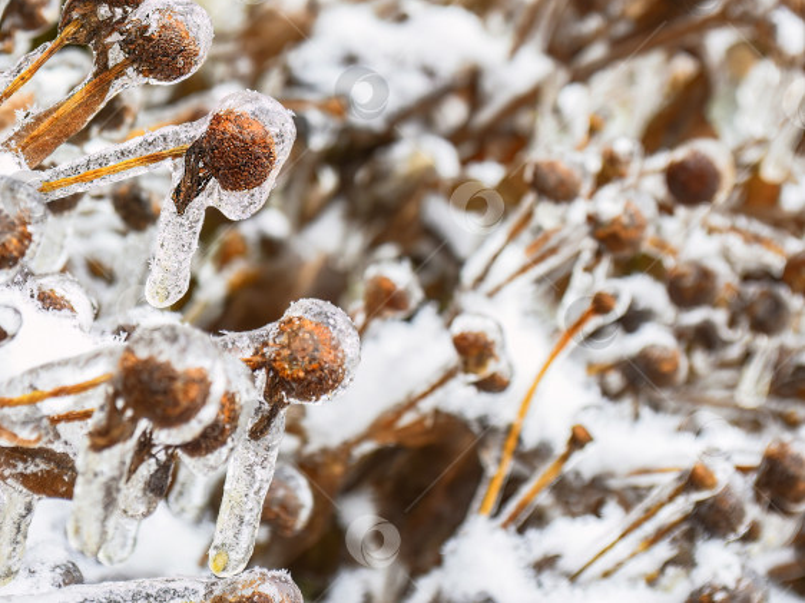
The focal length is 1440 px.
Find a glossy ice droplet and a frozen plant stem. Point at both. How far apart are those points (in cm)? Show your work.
Glossy ice droplet: pixel (245, 494), depth ≈ 14.3 cm
Frozen plant stem: pixel (516, 427), depth ≈ 20.2 cm
Gap in the image plane ≈ 3.9 cm
Depth gap = 20.2 - 14.3 = 5.9 cm
Distance = √(gap in the image plane² + depth gap²) = √(3.9² + 5.9²) = 7.1 cm
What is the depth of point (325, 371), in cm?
13.8
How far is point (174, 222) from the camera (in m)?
0.154
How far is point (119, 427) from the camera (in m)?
0.127
